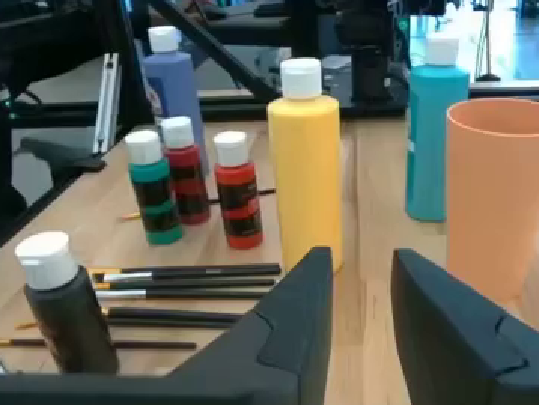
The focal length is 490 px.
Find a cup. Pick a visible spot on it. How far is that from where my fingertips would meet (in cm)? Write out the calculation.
Where the fingertips would meet: at (370, 302), depth ~ 10.9 cm
Cup: at (505, 210), depth ~ 31.4 cm
Ahead = object depth - fingertip depth = 31.4 - 10.9 = 20.5 cm
Right of the fingertips ~ 10.7 cm
Down from the fingertips ~ -2.4 cm
Straight-line distance = sqrt(ahead**2 + right**2 + down**2) = sqrt(20.5**2 + 10.7**2 + (-2.4)**2) = 23.2 cm
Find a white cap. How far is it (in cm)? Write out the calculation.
Position in the image: (44, 255)
Opposite edges: (38, 234), (56, 288)
Span in the image = sqrt((56 - 38)**2 + (288 - 234)**2) = 57 px
True span ~ 3.1 cm
Distance = focal length * true span / span in the image = 490 * 3.1 / 57 = 26.6 cm
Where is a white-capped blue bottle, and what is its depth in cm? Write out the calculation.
Position in the image: (438, 80)
Opposite edges: (433, 221), (442, 34)
Span in the image = sqrt((442 - 433)**2 + (221 - 34)**2) = 187 px
True span ~ 16.2 cm
Distance = focal length * true span / span in the image = 490 * 16.2 / 187 = 42.4 cm
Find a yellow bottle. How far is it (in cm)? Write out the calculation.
Position in the image: (304, 112)
Opposite edges: (274, 166), (338, 165)
Span in the image = sqrt((338 - 274)**2 + (166 - 165)**2) = 64 px
True span ~ 4.6 cm
Distance = focal length * true span / span in the image = 490 * 4.6 / 64 = 35.2 cm
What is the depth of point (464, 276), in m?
0.357
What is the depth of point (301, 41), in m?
1.209
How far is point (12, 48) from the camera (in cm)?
76.1
